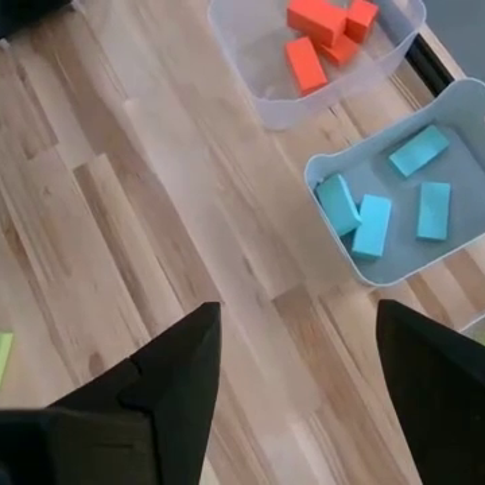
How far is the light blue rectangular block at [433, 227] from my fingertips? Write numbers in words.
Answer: fifteen inches
